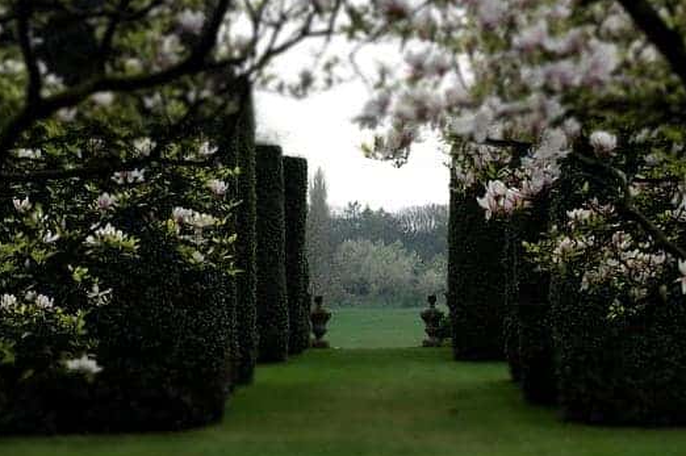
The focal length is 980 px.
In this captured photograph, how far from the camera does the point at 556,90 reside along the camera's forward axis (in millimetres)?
4565

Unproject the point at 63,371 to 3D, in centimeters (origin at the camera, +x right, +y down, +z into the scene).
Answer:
(-331, 170, 1166)

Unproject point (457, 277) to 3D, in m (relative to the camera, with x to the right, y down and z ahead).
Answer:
(2.60, 1.13, 22.23)

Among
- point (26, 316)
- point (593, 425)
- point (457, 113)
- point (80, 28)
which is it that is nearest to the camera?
point (457, 113)

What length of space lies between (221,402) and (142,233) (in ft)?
8.08

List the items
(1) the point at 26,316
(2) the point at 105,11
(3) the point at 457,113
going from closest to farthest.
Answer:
(2) the point at 105,11, (3) the point at 457,113, (1) the point at 26,316

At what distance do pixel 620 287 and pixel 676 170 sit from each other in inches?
129

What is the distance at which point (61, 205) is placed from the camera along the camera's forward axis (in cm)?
1165

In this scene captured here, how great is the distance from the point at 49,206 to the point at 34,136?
2911mm

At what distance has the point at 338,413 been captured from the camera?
13762 millimetres

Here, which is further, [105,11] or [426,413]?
[426,413]

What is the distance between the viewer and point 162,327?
12.7 metres

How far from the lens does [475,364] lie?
21405 millimetres

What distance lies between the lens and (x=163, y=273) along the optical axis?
12.8m

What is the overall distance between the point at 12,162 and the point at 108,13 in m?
5.01

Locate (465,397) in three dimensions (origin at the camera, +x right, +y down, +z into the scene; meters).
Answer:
(1.95, 2.69, 15.53)

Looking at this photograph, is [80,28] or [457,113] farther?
[80,28]

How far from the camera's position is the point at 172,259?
505 inches

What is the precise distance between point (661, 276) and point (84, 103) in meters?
5.71

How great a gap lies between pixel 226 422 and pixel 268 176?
1030 centimetres

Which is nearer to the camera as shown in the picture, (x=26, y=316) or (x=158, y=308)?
(x=26, y=316)

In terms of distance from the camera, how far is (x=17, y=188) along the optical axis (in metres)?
11.8

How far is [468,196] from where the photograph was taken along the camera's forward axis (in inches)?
849
